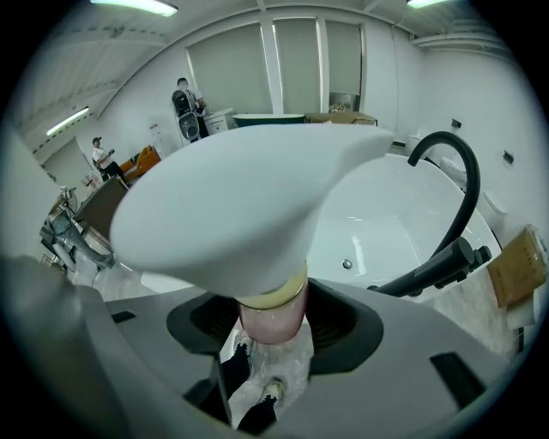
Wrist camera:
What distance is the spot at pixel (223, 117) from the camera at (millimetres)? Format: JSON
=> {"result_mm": 1830}
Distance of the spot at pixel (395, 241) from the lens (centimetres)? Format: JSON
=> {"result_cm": 63.3}
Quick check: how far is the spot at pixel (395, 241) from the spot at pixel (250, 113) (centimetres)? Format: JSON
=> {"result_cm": 301.0}
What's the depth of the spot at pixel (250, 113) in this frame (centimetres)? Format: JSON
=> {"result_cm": 218.8}
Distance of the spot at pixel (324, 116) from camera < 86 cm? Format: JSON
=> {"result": false}
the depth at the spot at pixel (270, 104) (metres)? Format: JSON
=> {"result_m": 2.041}
